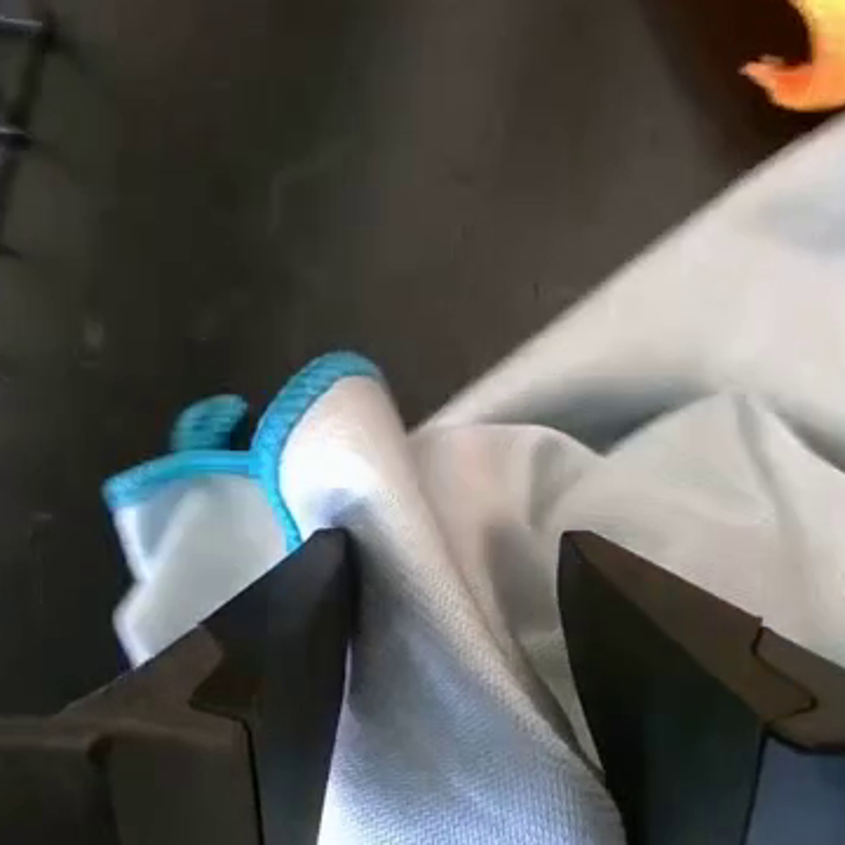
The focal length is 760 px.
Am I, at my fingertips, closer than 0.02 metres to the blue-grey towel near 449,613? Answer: yes
